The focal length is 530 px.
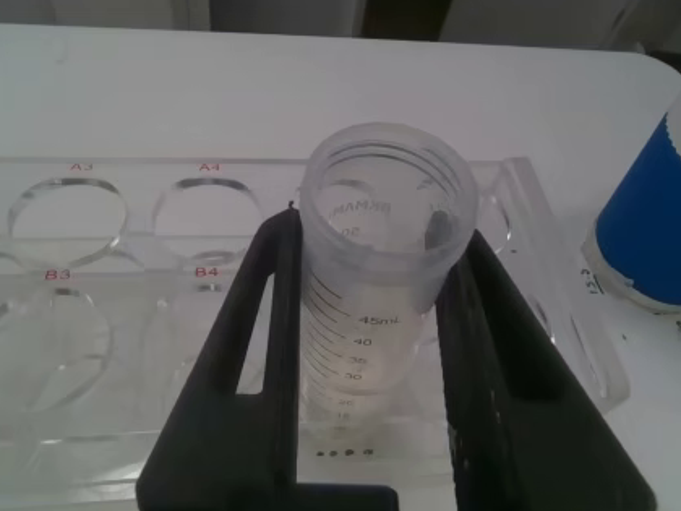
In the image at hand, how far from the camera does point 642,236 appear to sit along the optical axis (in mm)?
214

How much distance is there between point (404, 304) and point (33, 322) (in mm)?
136

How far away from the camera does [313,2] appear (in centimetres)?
90.2

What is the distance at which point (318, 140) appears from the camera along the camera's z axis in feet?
0.846

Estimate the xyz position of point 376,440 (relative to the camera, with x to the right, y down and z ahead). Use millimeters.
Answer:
(12, 62, 178)

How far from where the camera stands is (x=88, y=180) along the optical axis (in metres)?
0.221

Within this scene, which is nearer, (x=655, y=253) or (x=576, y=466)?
(x=576, y=466)

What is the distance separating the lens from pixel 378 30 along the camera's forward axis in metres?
1.538

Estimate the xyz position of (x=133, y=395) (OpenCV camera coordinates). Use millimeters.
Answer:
(-67, 45, 168)

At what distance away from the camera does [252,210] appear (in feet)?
0.735

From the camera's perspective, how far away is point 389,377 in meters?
0.134

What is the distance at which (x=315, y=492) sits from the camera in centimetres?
6.4

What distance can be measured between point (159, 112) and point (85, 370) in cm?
13.4

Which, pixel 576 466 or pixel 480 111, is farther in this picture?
pixel 480 111

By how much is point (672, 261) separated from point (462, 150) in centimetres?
10.7

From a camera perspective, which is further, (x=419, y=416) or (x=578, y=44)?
(x=578, y=44)

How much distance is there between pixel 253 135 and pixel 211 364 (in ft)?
0.614

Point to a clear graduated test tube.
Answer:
[385, 200]
